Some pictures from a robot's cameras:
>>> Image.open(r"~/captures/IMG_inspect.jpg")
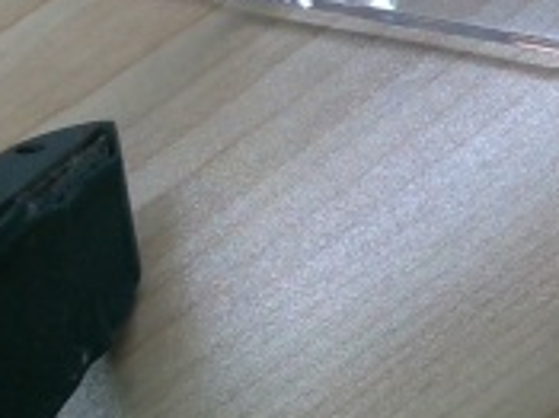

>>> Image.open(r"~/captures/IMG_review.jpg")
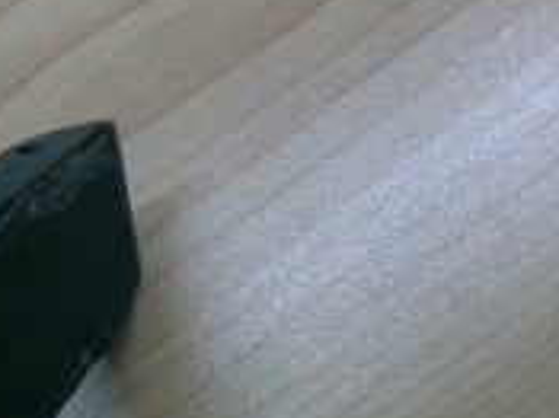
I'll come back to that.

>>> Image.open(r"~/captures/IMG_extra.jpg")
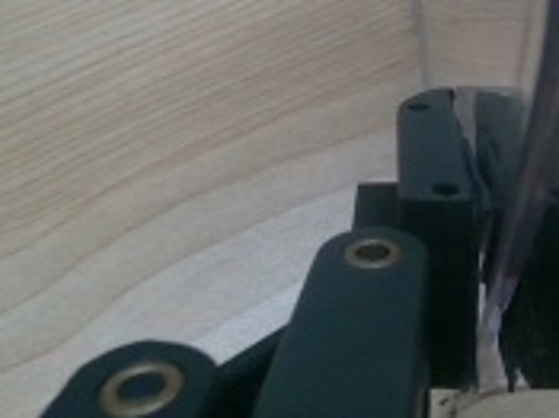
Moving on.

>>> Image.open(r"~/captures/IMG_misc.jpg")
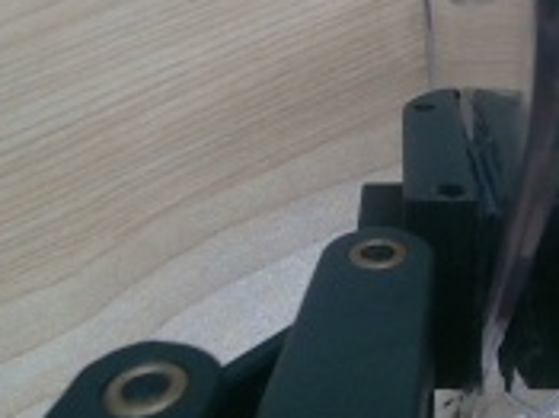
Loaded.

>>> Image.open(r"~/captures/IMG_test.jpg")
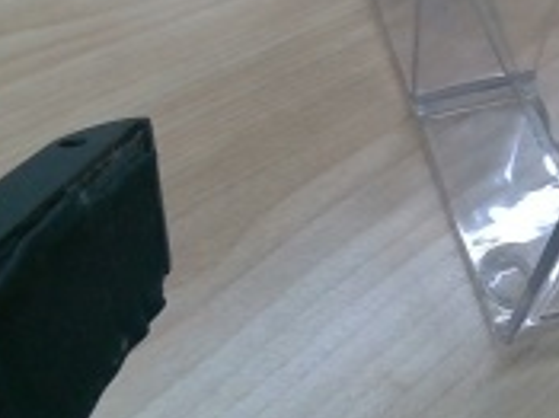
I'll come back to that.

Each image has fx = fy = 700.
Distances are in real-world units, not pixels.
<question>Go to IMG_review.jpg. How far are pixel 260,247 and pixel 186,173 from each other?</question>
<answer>1.6 centimetres or so.</answer>
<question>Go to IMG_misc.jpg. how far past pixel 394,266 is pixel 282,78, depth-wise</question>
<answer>My estimate is 12.6 centimetres.</answer>
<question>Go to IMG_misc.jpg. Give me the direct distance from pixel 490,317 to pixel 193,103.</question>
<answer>~13.8 centimetres</answer>
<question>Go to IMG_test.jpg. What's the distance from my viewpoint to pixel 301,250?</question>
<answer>The depth is 19.5 centimetres.</answer>
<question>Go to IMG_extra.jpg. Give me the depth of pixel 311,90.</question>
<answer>It's 18.6 centimetres away.</answer>
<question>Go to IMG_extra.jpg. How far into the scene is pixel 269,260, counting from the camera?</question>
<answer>Depth: 17.0 centimetres.</answer>
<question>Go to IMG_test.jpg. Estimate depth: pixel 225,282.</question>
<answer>Depth: 19.4 centimetres.</answer>
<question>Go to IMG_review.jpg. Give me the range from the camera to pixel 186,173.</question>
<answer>Approximately 10.7 centimetres.</answer>
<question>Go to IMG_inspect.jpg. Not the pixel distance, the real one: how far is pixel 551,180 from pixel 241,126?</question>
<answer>They're about 4.7 centimetres apart.</answer>
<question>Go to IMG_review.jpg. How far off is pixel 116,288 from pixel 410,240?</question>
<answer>Roughly 3.8 centimetres in a straight line.</answer>
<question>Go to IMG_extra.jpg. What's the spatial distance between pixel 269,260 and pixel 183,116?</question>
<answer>Just about 4.7 centimetres.</answer>
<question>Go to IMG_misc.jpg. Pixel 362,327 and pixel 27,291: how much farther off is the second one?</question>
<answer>Just about 12.2 centimetres.</answer>
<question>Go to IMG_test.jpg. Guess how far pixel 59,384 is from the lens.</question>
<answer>8.2 centimetres from the camera.</answer>
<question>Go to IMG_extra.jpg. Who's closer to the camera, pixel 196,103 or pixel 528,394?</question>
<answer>It's pixel 528,394.</answer>
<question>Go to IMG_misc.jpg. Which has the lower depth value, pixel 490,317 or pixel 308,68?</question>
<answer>pixel 490,317</answer>
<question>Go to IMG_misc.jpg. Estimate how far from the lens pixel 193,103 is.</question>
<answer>About 20.4 centimetres.</answer>
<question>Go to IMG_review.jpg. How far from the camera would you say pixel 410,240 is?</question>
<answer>Estimated at 9.7 centimetres.</answer>
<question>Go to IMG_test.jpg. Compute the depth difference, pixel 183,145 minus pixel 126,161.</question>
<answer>12.2 centimetres more distance.</answer>
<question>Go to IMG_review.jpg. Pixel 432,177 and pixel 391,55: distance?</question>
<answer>It's about 2.2 centimetres.</answer>
